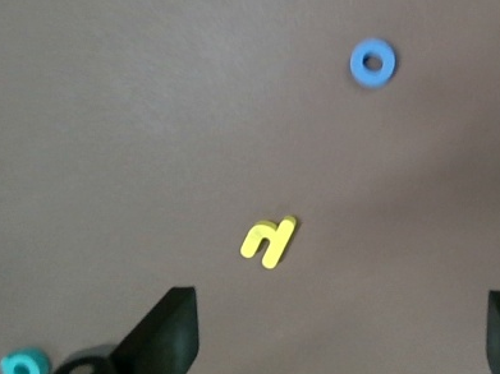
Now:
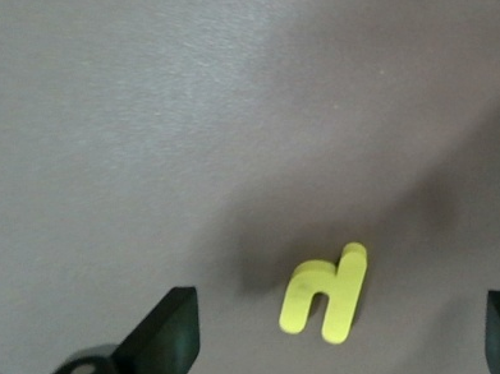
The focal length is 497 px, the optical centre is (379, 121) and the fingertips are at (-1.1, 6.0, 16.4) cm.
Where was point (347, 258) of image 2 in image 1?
[284, 222]
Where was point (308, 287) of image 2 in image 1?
[260, 234]
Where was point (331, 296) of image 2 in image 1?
[271, 241]
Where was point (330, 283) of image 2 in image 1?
[272, 234]
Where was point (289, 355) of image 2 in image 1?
[242, 271]
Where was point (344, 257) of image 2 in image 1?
[283, 222]
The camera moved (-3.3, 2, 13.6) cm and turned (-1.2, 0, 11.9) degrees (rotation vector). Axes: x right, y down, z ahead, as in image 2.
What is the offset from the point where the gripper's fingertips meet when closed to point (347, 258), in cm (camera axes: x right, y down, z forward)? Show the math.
Match in image 1: (284, 222)
Lens distortion: small
Corrected for the turn = (284, 222) rotated by (1.2, 0, -11.9) degrees = (306, 229)
Disparity in x = 306 - 347 = -41 px
Pixels from centre = 306 - 379 = -73 px
Depth = (focal length * move right - pixels from centre * move ahead) / disparity = (497 * (-3.3) - (-73) * 13.6) / (-41) = (-1640.1 - (-992.8)) / (-41) = -647.3 / (-41) = 15.8 cm
Right of the camera = (x - centre x) * depth / focal length = (347 - 379) * 15.8 / 497 = -1.0 cm
Down from the camera = (y - centre y) * depth / focal length = (258 - 121) * 15.8 / 497 = 4.4 cm
Offset = (right, down, depth) - fingertips = (-1.0, 4.4, 15.8) - (-1.1, 6.0, 16.4) = (0.1, -1.6, -0.6) cm
Between the fingers? maybe
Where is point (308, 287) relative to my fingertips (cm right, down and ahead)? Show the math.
Match in image 1: (260, 234)
Lens distortion: small
Corrected for the turn = (260, 234) rotated by (1.2, 0, -11.9) degrees = (285, 245)
Disparity in y = 245 - 287 = -42 px
Pixels from centre = 245 - 121 = 124 px
Depth = (focal length * move down - pixels from centre * move ahead) / disparity = (497 * 2 - 124 * 13.6) / (-42) = (994 - 1686.4) / (-42) = -692.4 / (-42) = 16.5 cm
Right of the camera = (x - centre x) * depth / focal length = (308 - 379) * 16.5 / 497 = -2.4 cm
Down from the camera = (y - centre y) * depth / focal length = (287 - 121) * 16.5 / 497 = 5.5 cm
Offset = (right, down, depth) - fingertips = (-2.4, 5.5, 16.5) - (-1.1, 6.0, 16.4) = (-1.3, -0.5, 0.1) cm
Between the fingers? yes
